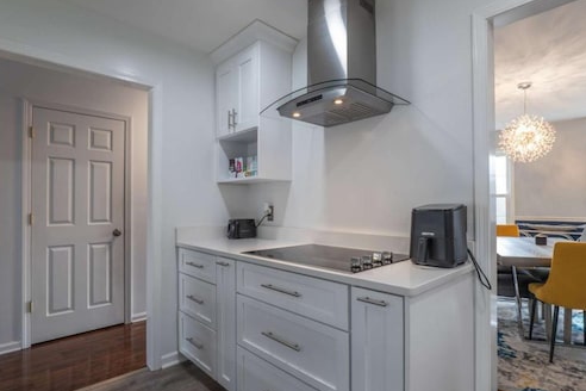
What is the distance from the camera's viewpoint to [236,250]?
75.0 inches

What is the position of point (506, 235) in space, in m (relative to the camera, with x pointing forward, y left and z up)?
(3.79, -2.67, -0.49)

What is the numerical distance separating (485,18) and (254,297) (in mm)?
1749

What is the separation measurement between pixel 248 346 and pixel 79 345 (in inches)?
74.0

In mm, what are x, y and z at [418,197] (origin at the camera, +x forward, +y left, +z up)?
(1640, -670, -8)

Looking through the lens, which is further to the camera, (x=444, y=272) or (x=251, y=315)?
(x=251, y=315)

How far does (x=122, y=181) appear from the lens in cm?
319

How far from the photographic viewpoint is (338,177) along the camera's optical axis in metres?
2.07

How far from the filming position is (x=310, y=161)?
2.28 meters

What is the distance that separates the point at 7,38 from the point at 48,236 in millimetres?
1622

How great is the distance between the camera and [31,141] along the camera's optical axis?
2.76 metres

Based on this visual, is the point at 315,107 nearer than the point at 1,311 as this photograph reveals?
Yes

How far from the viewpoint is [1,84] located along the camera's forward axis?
8.64 feet

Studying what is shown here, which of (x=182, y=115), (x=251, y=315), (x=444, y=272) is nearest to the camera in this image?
(x=444, y=272)

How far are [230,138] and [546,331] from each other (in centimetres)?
315

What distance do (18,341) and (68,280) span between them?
53cm

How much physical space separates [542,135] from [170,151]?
3.57m

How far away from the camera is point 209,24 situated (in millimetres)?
2205

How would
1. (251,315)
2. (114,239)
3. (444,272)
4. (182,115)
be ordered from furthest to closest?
(114,239) > (182,115) > (251,315) > (444,272)

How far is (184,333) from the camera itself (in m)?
2.35

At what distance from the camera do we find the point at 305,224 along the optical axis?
2306 mm

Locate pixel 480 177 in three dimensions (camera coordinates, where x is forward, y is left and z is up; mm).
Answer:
(1398, -862, 85)

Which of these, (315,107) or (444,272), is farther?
(315,107)
